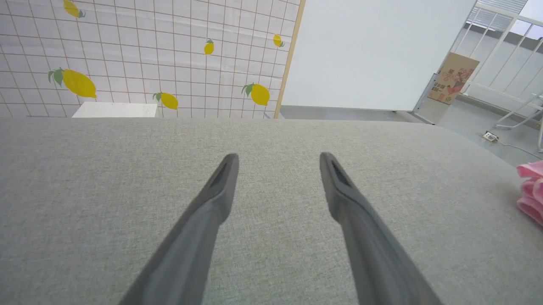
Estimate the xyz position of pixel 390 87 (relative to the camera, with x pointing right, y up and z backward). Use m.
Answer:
(0.747, 0.360, -1.282)

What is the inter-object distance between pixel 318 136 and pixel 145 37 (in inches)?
24.04

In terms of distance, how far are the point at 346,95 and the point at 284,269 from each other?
1.206 m

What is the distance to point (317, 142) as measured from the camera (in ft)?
0.997

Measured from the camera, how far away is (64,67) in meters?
0.586

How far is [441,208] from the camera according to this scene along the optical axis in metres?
0.233

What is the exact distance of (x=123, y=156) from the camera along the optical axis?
0.209m

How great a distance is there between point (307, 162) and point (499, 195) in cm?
29.1

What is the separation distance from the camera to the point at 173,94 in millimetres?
733

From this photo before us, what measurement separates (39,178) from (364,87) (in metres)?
1.339

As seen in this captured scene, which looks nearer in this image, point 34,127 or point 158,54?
point 34,127

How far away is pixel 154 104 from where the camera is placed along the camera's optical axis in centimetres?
73.1

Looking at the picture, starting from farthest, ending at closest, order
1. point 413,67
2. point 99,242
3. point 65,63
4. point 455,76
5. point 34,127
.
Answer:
point 455,76, point 413,67, point 65,63, point 34,127, point 99,242

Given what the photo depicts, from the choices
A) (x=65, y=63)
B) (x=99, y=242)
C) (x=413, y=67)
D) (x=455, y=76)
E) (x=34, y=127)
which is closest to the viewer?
(x=99, y=242)

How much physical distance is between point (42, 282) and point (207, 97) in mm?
720

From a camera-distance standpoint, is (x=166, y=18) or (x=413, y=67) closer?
(x=166, y=18)

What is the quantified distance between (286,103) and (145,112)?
0.661 metres

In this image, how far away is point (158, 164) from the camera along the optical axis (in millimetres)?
206

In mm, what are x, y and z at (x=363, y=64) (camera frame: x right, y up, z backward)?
(506, 436, -1118)

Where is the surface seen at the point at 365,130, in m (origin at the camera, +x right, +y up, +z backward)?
(0.175, 0.026, -0.381)

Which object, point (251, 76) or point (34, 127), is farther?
point (251, 76)

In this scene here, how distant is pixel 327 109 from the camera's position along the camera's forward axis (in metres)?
1.228

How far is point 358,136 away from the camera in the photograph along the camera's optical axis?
35.1cm
